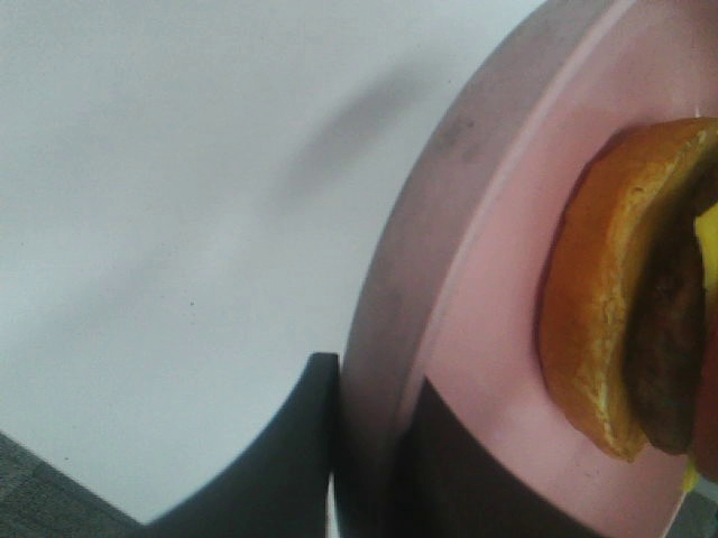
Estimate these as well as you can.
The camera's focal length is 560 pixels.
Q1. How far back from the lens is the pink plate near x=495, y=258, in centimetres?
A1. About 13.1 centimetres from the camera.

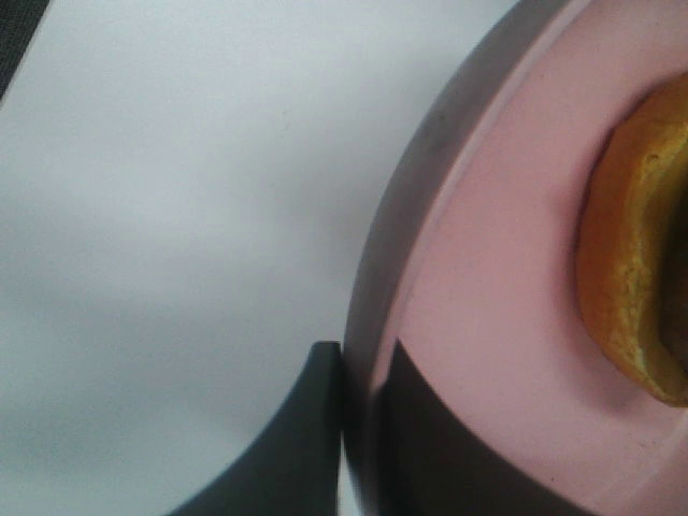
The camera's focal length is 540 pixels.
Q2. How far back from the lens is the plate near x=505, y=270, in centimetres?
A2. About 13.2 centimetres from the camera.

